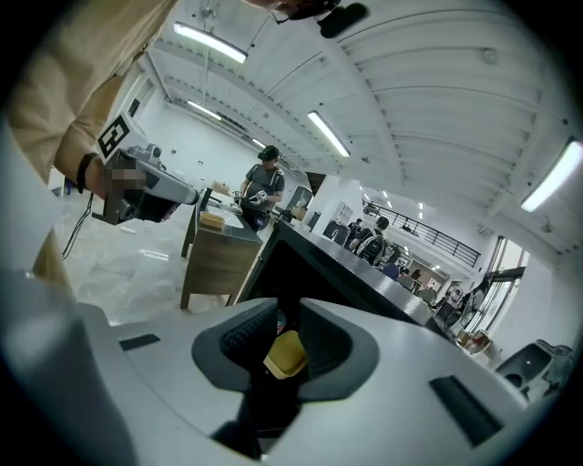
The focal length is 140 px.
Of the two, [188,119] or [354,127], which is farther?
[188,119]

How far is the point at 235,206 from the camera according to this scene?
158.9 centimetres

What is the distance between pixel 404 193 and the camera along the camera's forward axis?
267.2 cm

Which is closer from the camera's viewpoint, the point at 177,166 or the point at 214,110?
the point at 214,110

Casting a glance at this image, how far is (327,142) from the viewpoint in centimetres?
297.6

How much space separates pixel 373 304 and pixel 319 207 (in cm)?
434.6

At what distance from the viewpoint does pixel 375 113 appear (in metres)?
1.312

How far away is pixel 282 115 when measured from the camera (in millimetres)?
2525

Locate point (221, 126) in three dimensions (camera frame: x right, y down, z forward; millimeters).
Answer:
(-2523, -3891, 4155)

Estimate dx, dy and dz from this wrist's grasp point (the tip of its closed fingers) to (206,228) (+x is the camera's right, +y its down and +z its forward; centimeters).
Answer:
(-49.8, -6.1, 66.2)

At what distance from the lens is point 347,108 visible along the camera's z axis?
5.437 ft

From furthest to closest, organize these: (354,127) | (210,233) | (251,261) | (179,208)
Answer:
1. (179,208)
2. (354,127)
3. (251,261)
4. (210,233)

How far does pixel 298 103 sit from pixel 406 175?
103.97 inches

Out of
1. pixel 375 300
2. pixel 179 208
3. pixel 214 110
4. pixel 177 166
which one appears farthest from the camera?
pixel 177 166

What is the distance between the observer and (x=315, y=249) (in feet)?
0.820

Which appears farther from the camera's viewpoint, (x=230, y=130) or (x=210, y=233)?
(x=230, y=130)

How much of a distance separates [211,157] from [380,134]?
554.3 centimetres

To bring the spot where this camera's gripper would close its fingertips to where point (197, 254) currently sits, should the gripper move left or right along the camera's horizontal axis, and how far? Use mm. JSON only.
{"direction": "left", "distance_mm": 581}

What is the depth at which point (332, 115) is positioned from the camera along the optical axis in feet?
6.462

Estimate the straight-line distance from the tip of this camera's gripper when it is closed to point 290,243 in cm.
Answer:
19.4

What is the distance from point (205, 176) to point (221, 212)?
15.952ft

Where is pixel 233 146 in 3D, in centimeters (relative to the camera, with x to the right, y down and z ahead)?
(-221.2, -333.9, 480.5)

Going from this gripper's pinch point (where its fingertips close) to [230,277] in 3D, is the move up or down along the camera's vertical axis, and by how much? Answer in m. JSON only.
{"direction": "down", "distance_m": 0.327}

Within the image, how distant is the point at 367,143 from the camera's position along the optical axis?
2210 millimetres

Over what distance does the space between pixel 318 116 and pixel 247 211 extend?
1.882 m

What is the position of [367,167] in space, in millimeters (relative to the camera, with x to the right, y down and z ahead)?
(1998, -1589, 3051)

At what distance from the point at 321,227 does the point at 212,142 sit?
16.959ft
